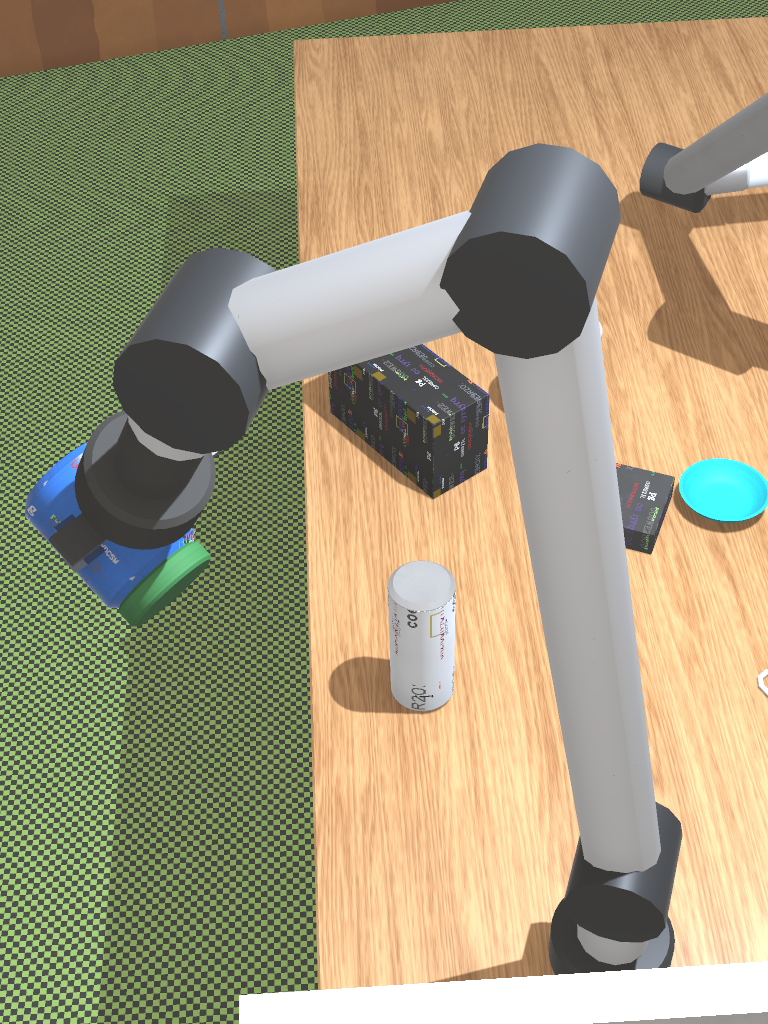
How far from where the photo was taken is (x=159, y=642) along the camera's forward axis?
7.298 feet

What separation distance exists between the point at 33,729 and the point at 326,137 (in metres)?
0.937

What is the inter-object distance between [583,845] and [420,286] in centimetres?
44.8

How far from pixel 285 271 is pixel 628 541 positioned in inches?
28.89

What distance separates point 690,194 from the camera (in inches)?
62.40

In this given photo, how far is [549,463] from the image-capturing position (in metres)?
0.705

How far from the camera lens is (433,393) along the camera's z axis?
4.448 ft

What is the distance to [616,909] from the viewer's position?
942 millimetres

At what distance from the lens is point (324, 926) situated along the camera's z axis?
1077mm

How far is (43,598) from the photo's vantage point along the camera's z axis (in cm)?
229.4

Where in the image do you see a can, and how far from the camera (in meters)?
[422, 634], 1.141 meters

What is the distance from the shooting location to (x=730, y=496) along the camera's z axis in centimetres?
138.0

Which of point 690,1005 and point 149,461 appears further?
point 149,461

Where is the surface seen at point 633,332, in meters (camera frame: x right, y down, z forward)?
(0.268, -0.192, 1.566)

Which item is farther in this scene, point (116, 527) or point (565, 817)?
point (565, 817)

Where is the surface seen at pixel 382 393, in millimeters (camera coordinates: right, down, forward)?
(-1, -112, 1375)

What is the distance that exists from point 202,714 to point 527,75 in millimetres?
1006

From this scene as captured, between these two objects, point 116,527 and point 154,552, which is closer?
point 116,527
